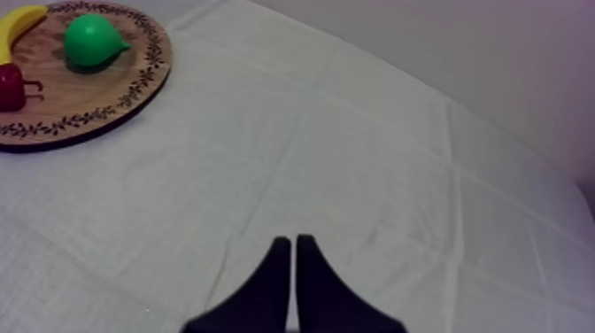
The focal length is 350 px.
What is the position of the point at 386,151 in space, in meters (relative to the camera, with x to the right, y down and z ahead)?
(0.099, -0.020, 0.423)

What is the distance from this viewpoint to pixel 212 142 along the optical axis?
35.5 centimetres

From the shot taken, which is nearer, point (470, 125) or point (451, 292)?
point (451, 292)

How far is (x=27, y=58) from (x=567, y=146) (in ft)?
3.174

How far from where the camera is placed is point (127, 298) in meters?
0.223

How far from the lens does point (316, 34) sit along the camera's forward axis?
0.594 metres

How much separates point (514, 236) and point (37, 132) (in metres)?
0.581

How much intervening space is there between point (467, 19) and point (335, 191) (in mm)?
409

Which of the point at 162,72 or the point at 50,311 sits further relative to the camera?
the point at 162,72

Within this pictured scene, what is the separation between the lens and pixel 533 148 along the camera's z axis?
576 millimetres

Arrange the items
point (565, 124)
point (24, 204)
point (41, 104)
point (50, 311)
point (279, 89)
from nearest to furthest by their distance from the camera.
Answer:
point (50, 311)
point (24, 204)
point (41, 104)
point (279, 89)
point (565, 124)

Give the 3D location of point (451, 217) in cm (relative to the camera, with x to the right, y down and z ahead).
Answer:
(16.6, 5.7, 37.2)

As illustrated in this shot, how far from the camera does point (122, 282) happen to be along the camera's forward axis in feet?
0.757

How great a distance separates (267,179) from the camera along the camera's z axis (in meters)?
0.339

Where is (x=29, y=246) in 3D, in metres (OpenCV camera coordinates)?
(-0.245, 0.070, 0.225)

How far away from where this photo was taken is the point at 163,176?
31.0 cm

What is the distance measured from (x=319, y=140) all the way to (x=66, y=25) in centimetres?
46.0

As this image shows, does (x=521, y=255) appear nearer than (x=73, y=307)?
No

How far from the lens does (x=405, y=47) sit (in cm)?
57.5

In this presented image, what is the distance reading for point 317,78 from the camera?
49.1 centimetres

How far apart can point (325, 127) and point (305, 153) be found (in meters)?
0.059

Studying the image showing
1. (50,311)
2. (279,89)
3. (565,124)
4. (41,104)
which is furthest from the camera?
(565,124)

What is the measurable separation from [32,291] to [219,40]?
430mm
